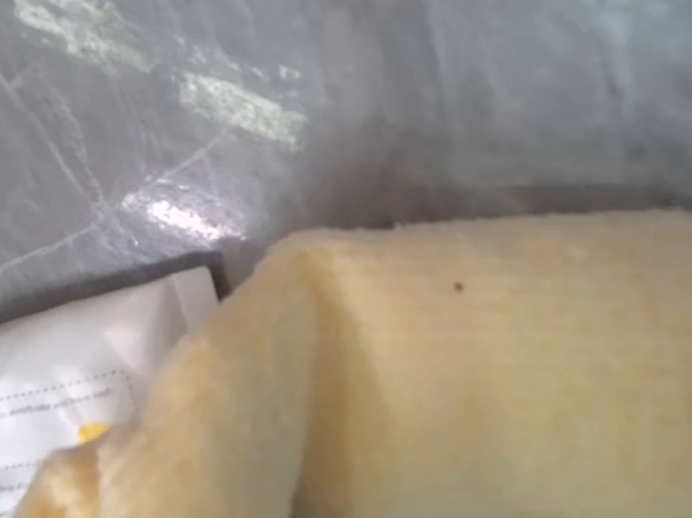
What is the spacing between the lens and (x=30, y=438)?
0.374 ft

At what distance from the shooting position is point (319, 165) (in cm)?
10.3

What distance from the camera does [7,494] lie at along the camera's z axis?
11.9cm

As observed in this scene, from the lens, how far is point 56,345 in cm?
11.2

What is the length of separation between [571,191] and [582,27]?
22 mm

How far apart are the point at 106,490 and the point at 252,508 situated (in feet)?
0.058

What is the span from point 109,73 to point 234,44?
23 millimetres

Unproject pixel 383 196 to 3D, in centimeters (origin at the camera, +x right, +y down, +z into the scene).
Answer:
(0.5, -1.0, 10.4)

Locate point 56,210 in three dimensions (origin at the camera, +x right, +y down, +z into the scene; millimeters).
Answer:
(-55, -9, 113)

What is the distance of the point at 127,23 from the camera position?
9.8 centimetres

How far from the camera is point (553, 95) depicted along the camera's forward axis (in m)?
0.095

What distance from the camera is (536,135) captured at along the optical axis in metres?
0.097

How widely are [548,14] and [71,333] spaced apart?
9.3cm

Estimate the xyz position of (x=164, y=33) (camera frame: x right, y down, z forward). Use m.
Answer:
(-0.030, -0.035, 0.098)

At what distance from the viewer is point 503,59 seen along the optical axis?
94mm

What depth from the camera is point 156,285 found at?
4.42 inches
